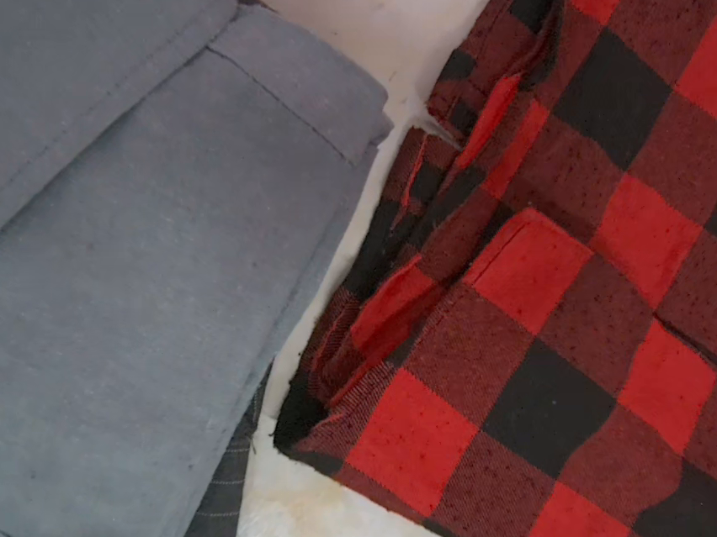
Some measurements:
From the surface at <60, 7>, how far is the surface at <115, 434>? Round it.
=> about 11cm
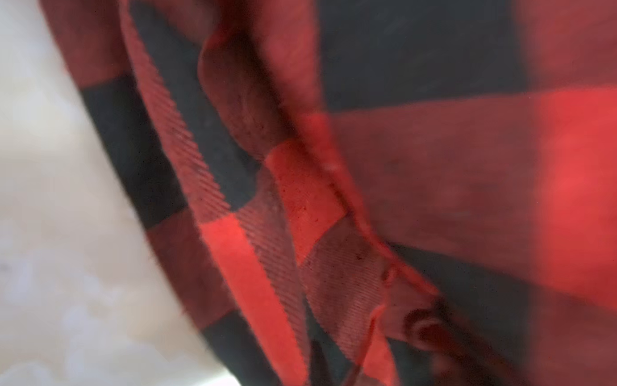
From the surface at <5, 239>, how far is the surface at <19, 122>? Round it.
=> about 3cm
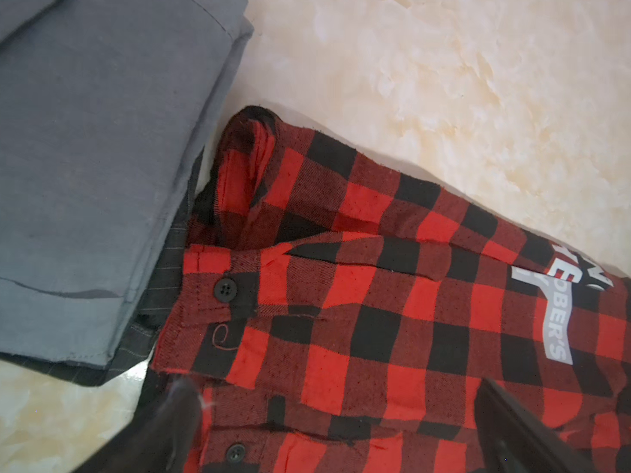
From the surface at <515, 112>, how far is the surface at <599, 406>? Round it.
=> about 29cm
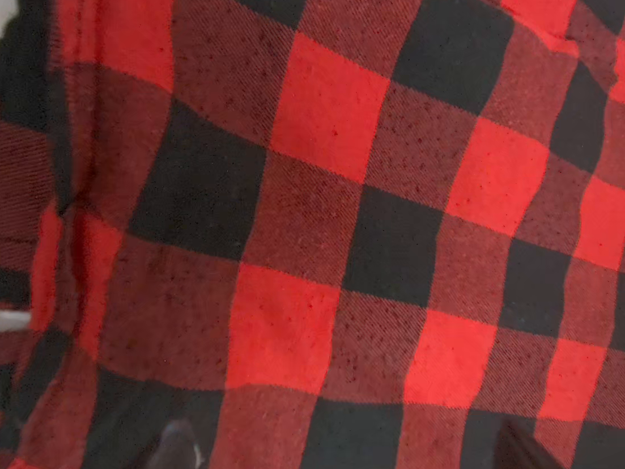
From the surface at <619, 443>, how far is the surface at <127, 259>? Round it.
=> about 26cm
